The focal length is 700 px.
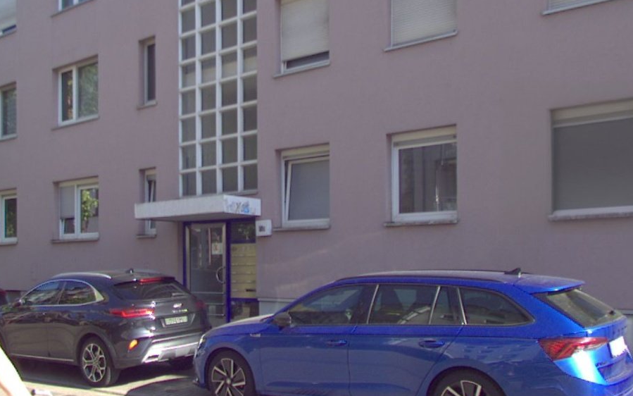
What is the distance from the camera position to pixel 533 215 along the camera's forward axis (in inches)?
411

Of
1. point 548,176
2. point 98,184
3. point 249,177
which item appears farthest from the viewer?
point 98,184

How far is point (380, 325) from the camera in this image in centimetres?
666

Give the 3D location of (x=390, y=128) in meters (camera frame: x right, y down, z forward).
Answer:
(1.14, -1.06, 11.70)

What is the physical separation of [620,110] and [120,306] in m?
7.08

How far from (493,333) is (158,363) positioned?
4.70 meters

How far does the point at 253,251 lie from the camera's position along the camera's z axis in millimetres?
13389

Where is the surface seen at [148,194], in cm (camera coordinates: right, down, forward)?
(-371, -8, 1515)

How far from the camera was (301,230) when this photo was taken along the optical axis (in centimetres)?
1246

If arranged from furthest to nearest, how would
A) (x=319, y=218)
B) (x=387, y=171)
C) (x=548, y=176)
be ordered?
(x=319, y=218)
(x=387, y=171)
(x=548, y=176)

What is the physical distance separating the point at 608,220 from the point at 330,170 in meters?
4.34

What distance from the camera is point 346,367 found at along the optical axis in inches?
266

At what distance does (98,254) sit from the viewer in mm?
15560

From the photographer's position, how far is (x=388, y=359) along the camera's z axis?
6547 millimetres

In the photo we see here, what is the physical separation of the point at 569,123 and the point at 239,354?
228 inches

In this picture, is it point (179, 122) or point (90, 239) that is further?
point (90, 239)

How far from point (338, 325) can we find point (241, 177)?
6994 mm

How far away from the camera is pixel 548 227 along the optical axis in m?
10.2

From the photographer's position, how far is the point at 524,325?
613cm

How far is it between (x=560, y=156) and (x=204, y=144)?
668 cm

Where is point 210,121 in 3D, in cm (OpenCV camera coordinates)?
(-234, -162, 1532)

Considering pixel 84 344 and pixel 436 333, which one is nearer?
pixel 436 333

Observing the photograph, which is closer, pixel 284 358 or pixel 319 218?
pixel 284 358
